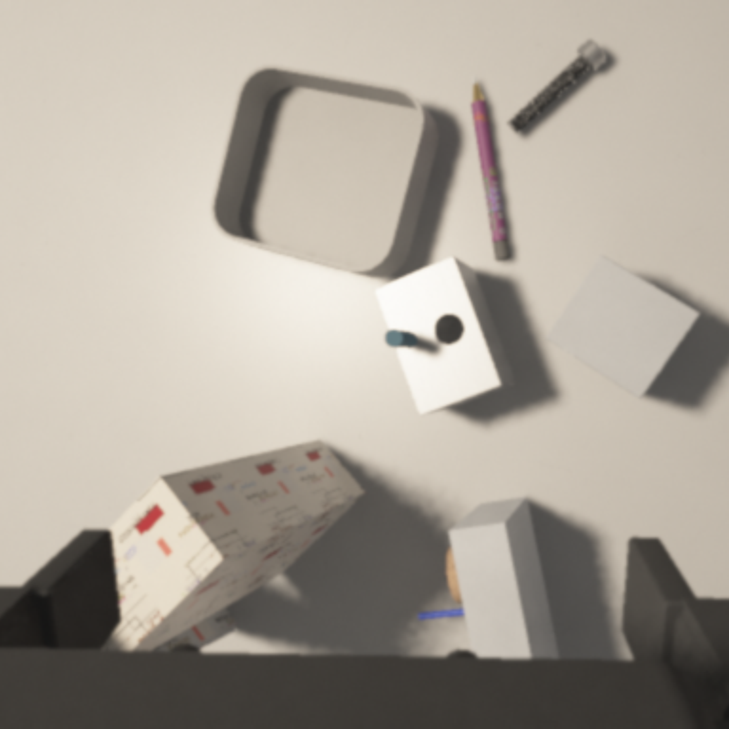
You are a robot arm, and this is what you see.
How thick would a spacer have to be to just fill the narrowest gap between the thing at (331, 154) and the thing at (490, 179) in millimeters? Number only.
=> 28
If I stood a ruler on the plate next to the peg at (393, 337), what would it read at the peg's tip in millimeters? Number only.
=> 32
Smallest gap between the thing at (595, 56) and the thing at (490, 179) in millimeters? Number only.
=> 13
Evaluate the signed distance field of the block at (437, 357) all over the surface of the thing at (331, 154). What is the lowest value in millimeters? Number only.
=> 20
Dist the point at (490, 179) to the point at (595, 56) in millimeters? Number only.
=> 103
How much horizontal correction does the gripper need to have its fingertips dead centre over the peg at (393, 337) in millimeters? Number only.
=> 108
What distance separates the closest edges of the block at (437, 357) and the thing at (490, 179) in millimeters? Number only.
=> 17
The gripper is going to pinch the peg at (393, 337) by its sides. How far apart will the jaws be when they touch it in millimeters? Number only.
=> 12
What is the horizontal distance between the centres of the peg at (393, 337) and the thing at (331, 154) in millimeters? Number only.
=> 148
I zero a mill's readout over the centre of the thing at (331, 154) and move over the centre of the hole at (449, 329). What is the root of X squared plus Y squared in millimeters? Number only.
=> 159
